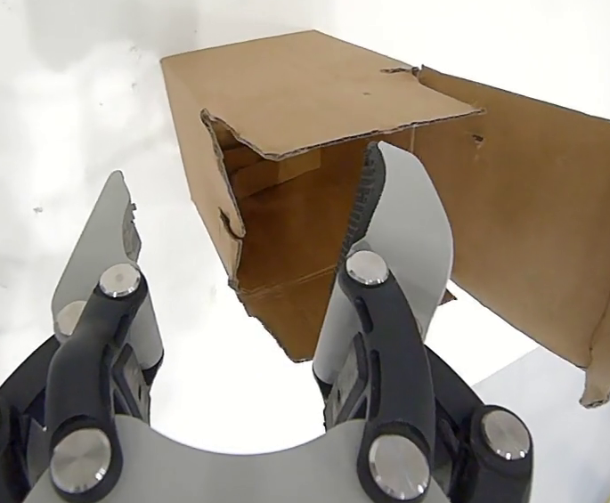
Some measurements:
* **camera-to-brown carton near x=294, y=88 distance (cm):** 14
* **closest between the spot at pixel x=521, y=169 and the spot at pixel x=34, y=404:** spot at pixel x=34, y=404
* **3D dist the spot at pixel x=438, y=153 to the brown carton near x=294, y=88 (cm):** 5
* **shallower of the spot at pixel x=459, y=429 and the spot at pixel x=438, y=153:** spot at pixel x=459, y=429
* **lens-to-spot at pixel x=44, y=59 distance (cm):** 16
